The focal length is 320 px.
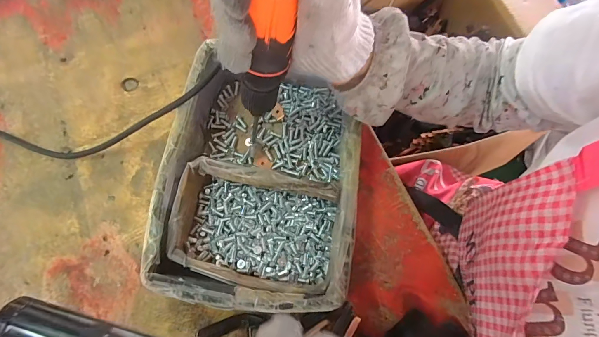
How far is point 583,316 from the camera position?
190mm

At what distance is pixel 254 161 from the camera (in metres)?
0.355

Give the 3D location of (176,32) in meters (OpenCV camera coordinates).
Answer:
(-0.162, -0.180, 0.425)

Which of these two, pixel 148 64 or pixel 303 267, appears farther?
pixel 148 64

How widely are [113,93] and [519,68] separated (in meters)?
0.419

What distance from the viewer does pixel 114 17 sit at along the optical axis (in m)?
0.423

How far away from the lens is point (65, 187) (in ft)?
1.123

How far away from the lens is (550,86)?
9.16 inches

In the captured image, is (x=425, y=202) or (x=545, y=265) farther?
(x=425, y=202)

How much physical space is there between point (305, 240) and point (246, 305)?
82 millimetres

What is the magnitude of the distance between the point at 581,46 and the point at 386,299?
0.252 meters

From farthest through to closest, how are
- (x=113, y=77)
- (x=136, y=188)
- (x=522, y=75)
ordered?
(x=113, y=77), (x=136, y=188), (x=522, y=75)

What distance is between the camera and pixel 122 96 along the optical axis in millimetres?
383

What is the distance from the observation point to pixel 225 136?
1.182 ft

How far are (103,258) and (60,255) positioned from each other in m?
0.043

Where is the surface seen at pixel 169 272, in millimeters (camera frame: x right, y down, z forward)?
(-107, 86, 265)

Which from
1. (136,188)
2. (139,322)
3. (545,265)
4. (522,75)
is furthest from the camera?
(136,188)

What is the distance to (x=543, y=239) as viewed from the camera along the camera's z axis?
20.9 centimetres

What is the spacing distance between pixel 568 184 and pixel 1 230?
0.493 meters

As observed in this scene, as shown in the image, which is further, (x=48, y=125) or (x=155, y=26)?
(x=155, y=26)

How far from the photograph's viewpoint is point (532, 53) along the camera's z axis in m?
0.252

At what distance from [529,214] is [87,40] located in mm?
508

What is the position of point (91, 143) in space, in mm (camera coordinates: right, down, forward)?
(-235, -29, 363)
